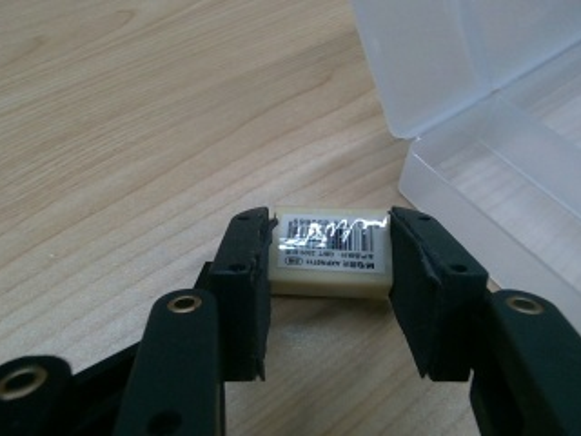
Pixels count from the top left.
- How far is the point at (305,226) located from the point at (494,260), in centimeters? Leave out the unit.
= 5.7
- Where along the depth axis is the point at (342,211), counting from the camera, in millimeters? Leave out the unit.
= 97
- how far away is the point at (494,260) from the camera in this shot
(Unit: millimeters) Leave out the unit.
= 111
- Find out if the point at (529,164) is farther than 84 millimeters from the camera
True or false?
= True
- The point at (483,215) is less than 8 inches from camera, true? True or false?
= True
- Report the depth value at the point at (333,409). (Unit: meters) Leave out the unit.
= 0.097
